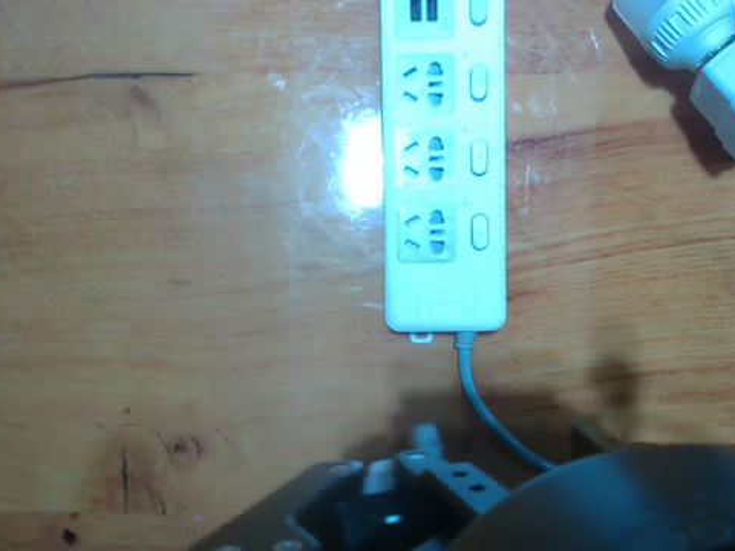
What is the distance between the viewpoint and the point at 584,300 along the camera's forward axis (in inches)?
16.55

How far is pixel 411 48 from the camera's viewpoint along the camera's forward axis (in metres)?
0.391

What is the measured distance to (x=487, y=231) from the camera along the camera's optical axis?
0.390 meters

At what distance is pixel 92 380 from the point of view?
1.432ft

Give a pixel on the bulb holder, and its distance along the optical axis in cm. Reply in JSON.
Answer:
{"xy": [720, 61], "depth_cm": 35.2}

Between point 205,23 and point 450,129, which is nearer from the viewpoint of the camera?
point 450,129

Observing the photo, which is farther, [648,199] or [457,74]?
[648,199]

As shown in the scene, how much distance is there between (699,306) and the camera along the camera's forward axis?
0.417 m

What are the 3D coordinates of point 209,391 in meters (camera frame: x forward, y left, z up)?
(0.433, 0.098, -0.072)

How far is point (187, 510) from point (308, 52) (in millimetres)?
293

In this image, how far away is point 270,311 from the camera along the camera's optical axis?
43.0 centimetres

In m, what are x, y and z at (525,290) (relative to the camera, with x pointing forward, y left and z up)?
(0.422, -0.097, -0.009)

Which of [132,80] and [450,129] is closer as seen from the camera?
[450,129]

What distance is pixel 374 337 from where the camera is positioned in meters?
0.427

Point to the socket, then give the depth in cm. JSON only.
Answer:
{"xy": [444, 169], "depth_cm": 39.2}

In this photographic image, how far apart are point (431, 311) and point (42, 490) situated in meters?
0.269

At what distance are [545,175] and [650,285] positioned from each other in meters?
0.092

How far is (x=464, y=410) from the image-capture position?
1.395 feet

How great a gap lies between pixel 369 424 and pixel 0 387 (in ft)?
0.758
